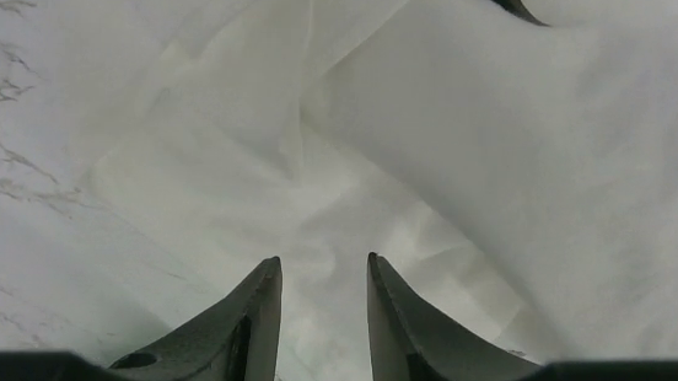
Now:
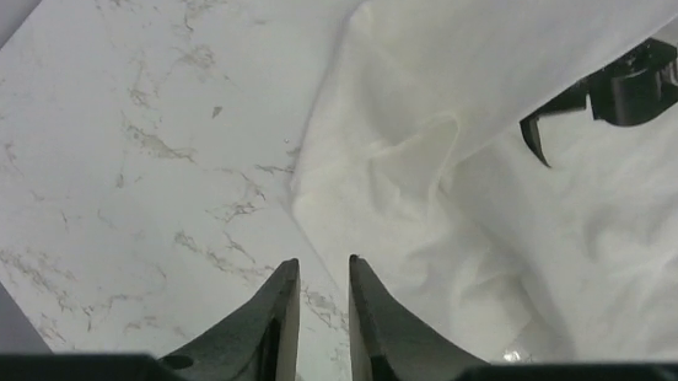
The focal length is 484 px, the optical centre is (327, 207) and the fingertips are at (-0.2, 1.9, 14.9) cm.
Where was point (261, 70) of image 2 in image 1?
out of view
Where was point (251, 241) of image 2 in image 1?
[37, 148]
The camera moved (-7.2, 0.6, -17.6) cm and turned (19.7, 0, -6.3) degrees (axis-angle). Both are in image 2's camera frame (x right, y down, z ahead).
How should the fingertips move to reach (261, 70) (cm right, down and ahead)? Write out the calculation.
Match in image 1: out of view, so can't triangulate
Estimated depth ≈ 36.8 cm
Right of the camera = (x − centre x) × depth / focal length = (261 − 327) × 36.8 / 484 = -5.0 cm
Down from the camera = (y − centre y) × depth / focal length = (70 − 207) × 36.8 / 484 = -10.4 cm
Offset = (right, down, depth) − fingertips = (-5.0, -10.4, 36.8) − (-0.2, 1.9, 14.9) = (-4.8, -12.3, 21.9) cm
Would the fingertips close on that exact spot? no
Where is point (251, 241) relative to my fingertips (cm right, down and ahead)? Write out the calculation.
Match in image 1: (37, 148)
Lens distortion: small
Corrected for the turn = (37, 148) rotated by (-19.7, 0, 6.3) degrees = (34, 284)
Shift in x = 34 − 251 = -217 px
Pixels from centre = 34 − 327 = -293 px
Depth = (focal length × move right − pixels from centre × move ahead) / shift = (484 × (-7.2) − (-293) × (-17.6)) / (-217) = (-3484.8 − 5156.8) / (-217) = -8641.6 / (-217) = 39.8 cm
Right of the camera = (x − centre x) × depth / focal length = (251 − 327) × 39.8 / 484 = -6.2 cm
Down from the camera = (y − centre y) × depth / focal length = (241 − 207) × 39.8 / 484 = 2.8 cm
Offset = (right, down, depth) − fingertips = (-6.2, 2.8, 39.8) − (-0.2, 1.9, 14.9) = (-6.0, 0.9, 24.9) cm
Would the fingertips close on that exact spot? no
